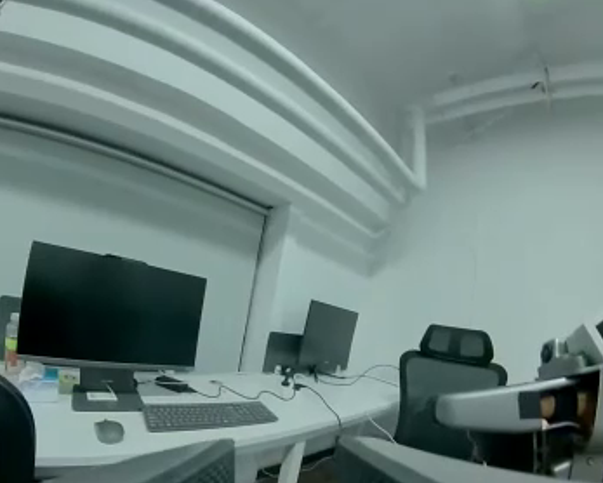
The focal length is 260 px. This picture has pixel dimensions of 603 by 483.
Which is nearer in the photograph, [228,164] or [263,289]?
[228,164]

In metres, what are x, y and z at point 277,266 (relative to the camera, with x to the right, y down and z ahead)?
(-0.143, 0.146, 1.547)

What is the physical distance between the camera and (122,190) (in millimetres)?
1175

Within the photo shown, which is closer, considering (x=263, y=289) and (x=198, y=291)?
(x=198, y=291)

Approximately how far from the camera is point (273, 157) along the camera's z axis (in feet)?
5.153

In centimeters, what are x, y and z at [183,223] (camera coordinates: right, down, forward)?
(-63.8, -12.0, 137.7)

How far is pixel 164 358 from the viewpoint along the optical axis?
0.693 metres

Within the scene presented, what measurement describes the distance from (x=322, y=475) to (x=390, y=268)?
5.616 feet

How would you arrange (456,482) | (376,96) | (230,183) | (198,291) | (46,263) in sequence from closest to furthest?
(456,482) → (46,263) → (198,291) → (230,183) → (376,96)

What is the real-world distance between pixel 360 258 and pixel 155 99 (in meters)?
1.761

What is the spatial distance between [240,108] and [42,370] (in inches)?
55.50

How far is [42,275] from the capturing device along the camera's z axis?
0.511 meters

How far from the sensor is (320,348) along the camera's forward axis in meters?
1.442

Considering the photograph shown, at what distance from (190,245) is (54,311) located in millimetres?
887

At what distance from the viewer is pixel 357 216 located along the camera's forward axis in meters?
2.153

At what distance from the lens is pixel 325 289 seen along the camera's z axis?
6.024 ft

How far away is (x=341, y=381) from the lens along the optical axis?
1491mm

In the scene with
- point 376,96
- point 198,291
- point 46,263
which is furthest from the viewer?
point 376,96

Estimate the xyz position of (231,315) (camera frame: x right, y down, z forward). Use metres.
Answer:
(-0.422, 0.437, 1.502)

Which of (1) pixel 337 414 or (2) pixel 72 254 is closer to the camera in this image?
(2) pixel 72 254

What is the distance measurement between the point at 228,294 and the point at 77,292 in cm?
97.7

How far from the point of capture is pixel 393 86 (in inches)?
81.38

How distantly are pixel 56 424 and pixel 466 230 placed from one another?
2.397 metres
